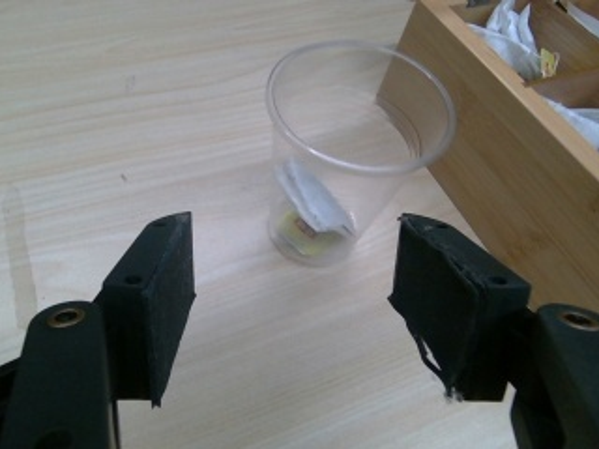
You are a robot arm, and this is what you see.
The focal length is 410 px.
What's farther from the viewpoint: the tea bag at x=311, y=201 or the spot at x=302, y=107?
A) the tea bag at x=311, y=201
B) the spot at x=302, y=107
B)
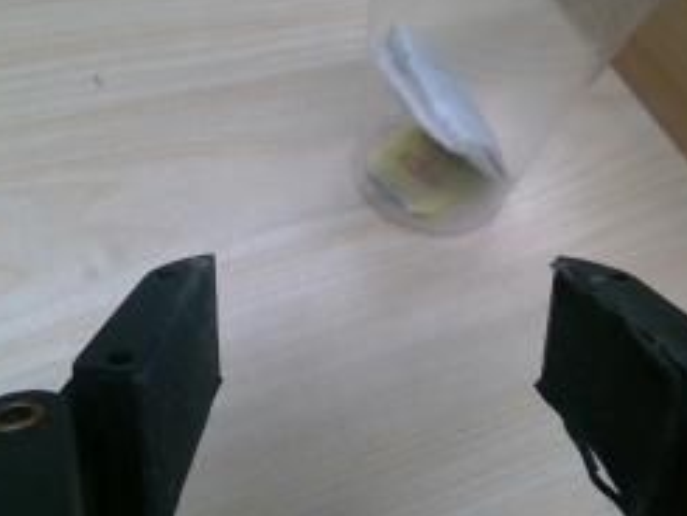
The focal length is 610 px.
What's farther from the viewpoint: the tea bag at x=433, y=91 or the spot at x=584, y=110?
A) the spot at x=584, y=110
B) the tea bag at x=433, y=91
A)
